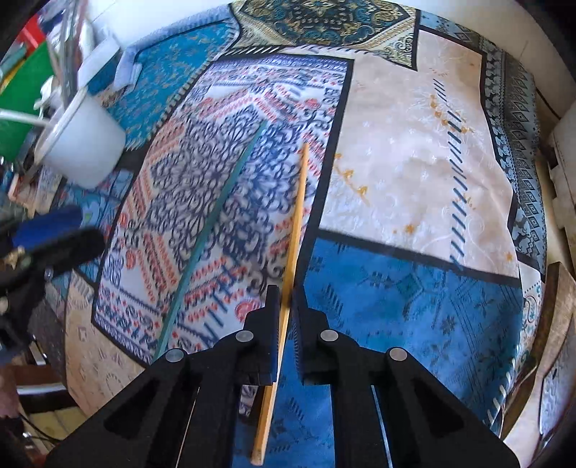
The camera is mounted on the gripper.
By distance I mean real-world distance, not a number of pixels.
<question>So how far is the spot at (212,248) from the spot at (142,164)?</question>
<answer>124 mm</answer>
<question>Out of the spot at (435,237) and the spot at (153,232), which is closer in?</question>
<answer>The spot at (435,237)</answer>
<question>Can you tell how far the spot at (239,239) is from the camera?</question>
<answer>143 mm</answer>
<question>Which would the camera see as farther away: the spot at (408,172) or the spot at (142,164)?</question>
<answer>The spot at (142,164)</answer>
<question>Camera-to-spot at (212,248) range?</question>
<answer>145 mm</answer>
